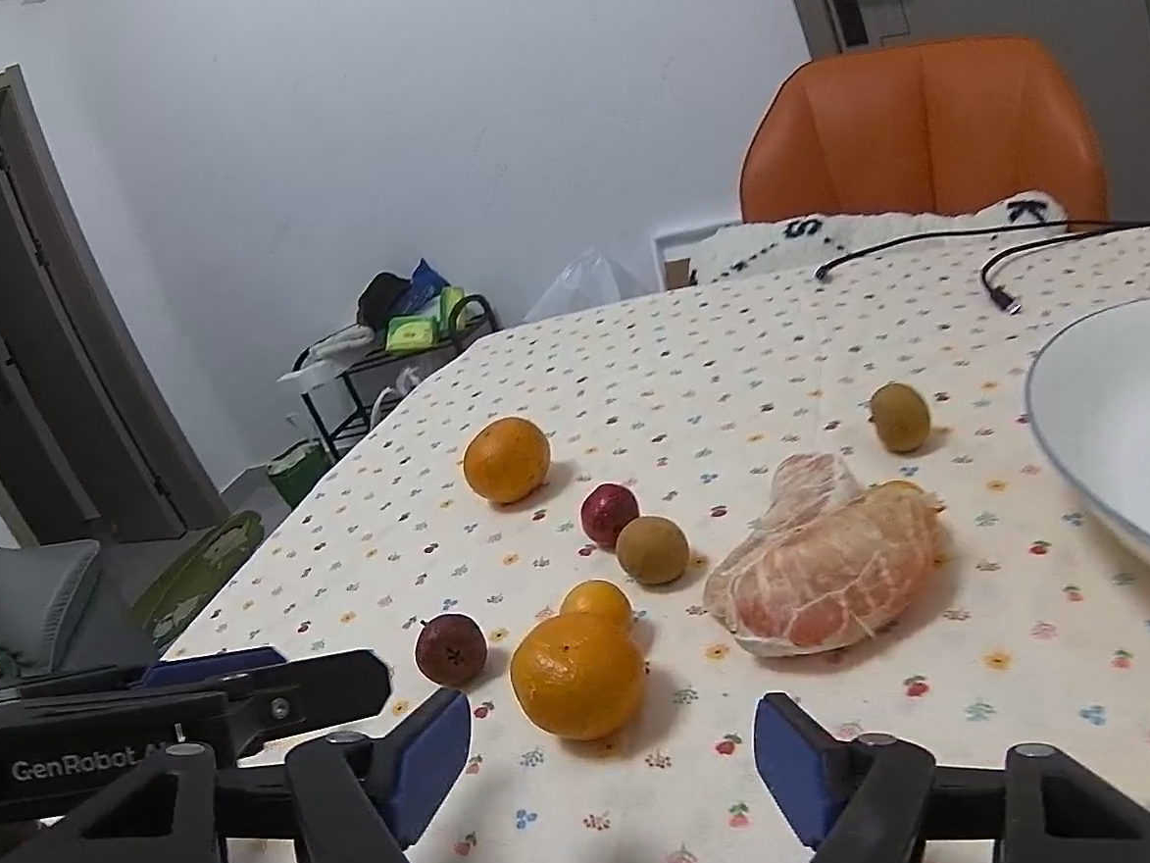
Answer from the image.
**From the camera, how far is the smaller round orange fruit at 591,595?**
roughly 23.9 centimetres

**Confirm or deny: the large round orange mandarin at 575,671 is wider than 3 centimetres. (yes/no)**
yes

**Depth reading at the large round orange mandarin at 575,671?**
roughly 20.5 centimetres

**Estimate the real-world distance between the large round orange mandarin at 575,671 and the smaller round orange fruit at 591,595.**
roughly 3.9 centimetres

